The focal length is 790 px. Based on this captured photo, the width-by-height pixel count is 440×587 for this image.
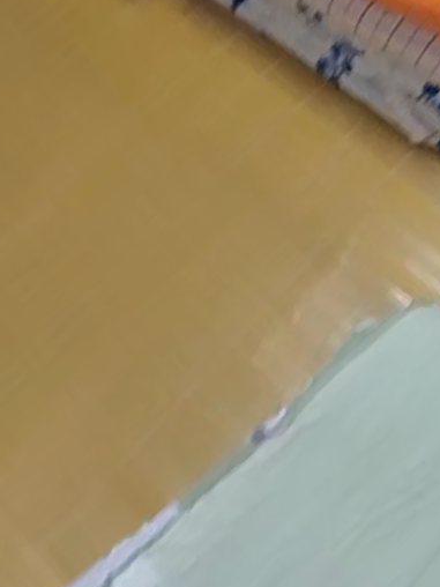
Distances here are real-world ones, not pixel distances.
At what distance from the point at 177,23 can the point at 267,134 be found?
164mm

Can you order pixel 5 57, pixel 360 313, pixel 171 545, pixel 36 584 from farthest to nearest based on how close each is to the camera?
pixel 5 57
pixel 360 313
pixel 36 584
pixel 171 545

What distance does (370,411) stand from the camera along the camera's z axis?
44.8cm

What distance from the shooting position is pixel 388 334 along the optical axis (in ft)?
1.57

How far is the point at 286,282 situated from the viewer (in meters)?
0.62

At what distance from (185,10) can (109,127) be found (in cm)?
14.8

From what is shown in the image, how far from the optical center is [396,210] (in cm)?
62.5

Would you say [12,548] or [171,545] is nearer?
[171,545]

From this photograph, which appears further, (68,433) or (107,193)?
(107,193)

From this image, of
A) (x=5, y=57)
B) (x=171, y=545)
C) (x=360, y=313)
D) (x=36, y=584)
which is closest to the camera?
(x=171, y=545)

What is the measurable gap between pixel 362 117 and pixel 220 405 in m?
0.27

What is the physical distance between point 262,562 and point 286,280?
25.0 centimetres

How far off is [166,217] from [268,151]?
103 mm

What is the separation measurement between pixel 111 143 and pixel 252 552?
38.8cm

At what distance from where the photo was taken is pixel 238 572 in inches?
16.54

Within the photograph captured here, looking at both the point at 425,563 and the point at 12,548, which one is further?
the point at 12,548

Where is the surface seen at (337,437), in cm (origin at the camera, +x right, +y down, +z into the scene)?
(6.6, 7.9, 44.2)

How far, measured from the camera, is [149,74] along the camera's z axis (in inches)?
28.09

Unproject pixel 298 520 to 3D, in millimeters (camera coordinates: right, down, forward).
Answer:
(42, 120, 431)

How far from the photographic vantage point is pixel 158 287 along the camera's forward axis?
0.62 meters

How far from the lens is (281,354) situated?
60.8 cm

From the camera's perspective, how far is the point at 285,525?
0.43 meters

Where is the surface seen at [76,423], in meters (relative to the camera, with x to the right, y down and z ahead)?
(-0.103, 0.093, 0.583)
